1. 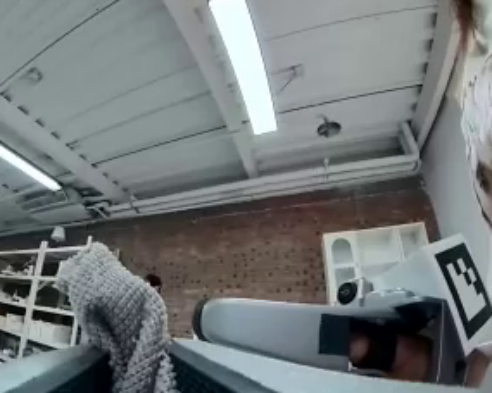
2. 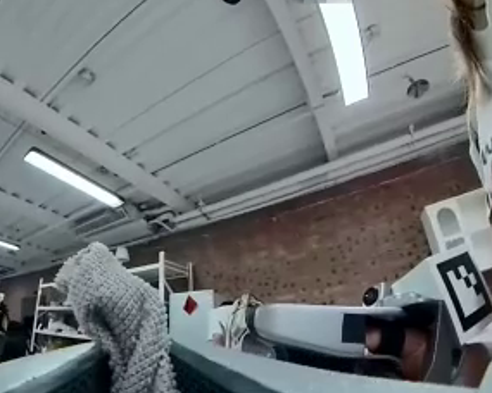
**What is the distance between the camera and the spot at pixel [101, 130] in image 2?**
That's 7.5 feet.

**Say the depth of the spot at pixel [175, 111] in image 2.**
The spot at pixel [175, 111] in image 2 sits about 7.7 feet away.

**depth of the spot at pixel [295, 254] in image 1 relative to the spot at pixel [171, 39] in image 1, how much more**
It's 4.1 feet farther away.

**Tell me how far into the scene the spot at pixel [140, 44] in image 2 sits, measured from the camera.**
About 5.6 feet.

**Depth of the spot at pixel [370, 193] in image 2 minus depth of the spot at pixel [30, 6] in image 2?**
It's 6.3 feet deeper.

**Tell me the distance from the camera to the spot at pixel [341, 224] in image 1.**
Roughly 10.3 feet.

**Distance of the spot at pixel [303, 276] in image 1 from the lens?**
9.7 feet, roughly.

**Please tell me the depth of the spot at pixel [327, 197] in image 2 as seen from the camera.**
Estimated at 10.5 feet.

